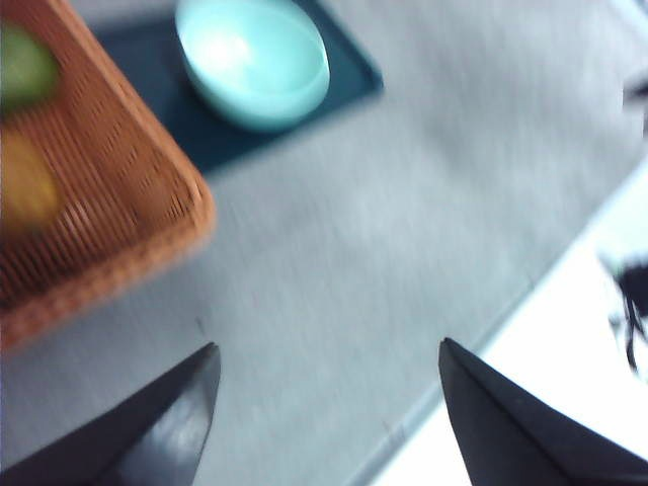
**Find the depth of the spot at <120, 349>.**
about 29.6 cm

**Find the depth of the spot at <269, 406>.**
about 31.8 cm

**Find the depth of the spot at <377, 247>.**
about 40.2 cm

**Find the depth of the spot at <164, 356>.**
about 30.4 cm

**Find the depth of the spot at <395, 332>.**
about 37.7 cm

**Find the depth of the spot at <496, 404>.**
about 8.7 cm

